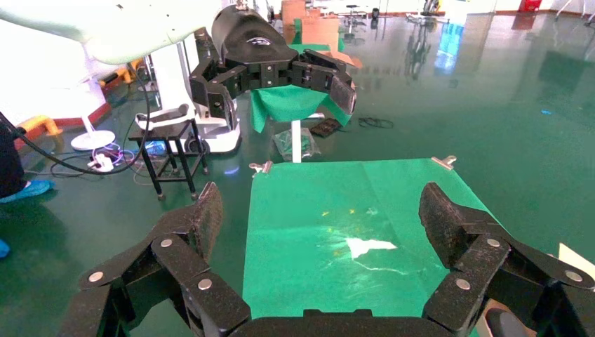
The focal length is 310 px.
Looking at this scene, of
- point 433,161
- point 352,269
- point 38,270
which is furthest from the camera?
point 38,270

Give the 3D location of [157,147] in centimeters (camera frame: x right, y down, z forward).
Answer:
(-99.0, -17.3, 212.6)

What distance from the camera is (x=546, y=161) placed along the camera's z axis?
2.089m

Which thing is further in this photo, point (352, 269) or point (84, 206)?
point (84, 206)

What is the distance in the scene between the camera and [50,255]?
1.520 metres

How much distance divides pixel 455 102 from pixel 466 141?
2.409 ft

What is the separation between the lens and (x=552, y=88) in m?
3.118

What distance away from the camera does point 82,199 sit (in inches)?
73.46

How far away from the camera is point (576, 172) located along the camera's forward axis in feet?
6.470

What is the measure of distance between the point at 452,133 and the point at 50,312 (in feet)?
8.902

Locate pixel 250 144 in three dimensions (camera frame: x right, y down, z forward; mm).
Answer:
(-378, -212, 2347)

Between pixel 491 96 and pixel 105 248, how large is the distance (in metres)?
3.423

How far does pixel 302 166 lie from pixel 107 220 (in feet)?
4.512

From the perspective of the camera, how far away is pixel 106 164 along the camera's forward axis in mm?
2035

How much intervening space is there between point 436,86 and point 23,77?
3544 mm

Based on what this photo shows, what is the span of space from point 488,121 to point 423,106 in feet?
1.831

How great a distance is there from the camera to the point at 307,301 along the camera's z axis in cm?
56.4

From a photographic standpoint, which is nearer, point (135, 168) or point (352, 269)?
point (352, 269)

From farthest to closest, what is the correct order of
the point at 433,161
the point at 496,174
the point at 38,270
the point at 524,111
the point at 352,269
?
1. the point at 524,111
2. the point at 496,174
3. the point at 38,270
4. the point at 433,161
5. the point at 352,269

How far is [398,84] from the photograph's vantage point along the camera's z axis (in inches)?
130.13

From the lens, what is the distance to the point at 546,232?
5.115 ft

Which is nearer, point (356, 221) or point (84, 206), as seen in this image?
point (356, 221)

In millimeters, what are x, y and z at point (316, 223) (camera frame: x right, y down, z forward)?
(40, 124, 736)
